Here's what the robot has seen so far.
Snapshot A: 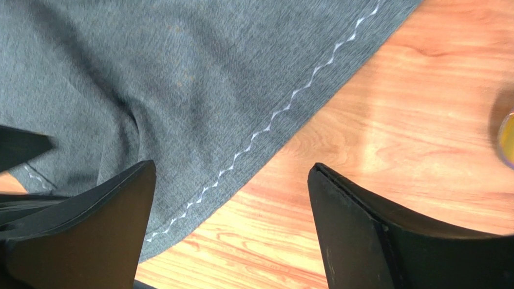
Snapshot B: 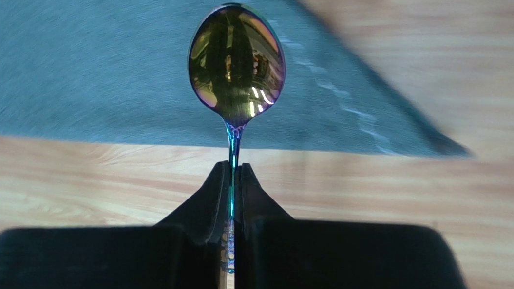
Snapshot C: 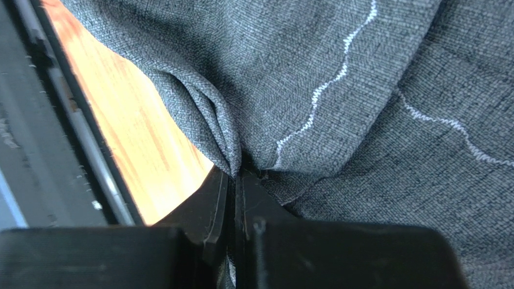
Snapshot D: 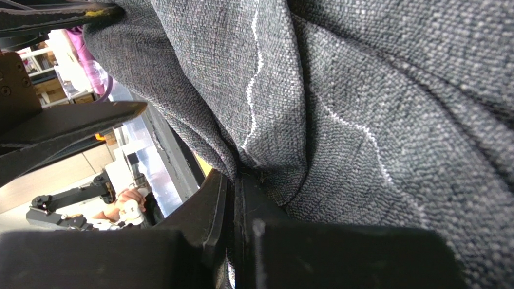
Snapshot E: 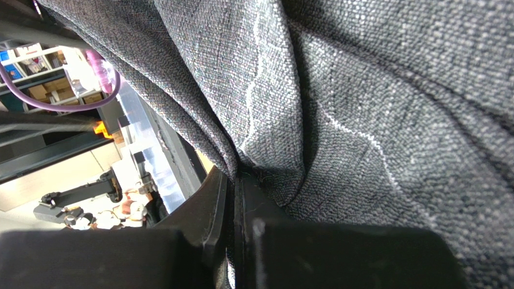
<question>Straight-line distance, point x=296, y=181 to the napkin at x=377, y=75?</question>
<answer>Around 5.3 cm.</answer>
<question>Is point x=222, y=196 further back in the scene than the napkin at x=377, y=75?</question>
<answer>Yep</answer>
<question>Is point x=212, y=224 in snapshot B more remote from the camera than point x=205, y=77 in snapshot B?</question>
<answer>Nope</answer>
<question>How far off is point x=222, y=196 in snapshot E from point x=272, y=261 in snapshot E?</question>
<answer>The distance is about 6.7 cm.</answer>
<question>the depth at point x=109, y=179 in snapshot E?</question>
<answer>About 106.9 cm.</answer>
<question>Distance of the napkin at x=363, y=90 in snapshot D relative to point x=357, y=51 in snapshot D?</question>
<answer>Roughly 1.0 cm.</answer>
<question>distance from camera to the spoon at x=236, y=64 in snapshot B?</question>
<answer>It's about 11.1 cm away.</answer>
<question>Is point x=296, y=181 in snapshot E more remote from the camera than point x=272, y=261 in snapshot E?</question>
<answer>Yep</answer>
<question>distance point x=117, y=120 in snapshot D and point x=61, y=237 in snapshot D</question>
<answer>My estimate is 15.0 cm.</answer>
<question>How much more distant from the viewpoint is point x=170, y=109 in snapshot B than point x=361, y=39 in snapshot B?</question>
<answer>About 5.1 cm further away.</answer>
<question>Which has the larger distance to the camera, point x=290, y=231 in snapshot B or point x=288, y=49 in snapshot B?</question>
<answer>My answer is point x=288, y=49 in snapshot B.</answer>
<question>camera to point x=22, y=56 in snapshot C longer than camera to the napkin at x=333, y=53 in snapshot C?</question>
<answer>Yep</answer>
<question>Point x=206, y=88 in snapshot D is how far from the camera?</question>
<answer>About 12.3 cm from the camera.</answer>
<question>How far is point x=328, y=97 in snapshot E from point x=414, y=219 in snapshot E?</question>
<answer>Roughly 3.8 cm in a straight line.</answer>
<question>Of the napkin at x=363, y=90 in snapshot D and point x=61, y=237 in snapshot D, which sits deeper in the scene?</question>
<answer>The napkin at x=363, y=90 in snapshot D is the farther one.</answer>
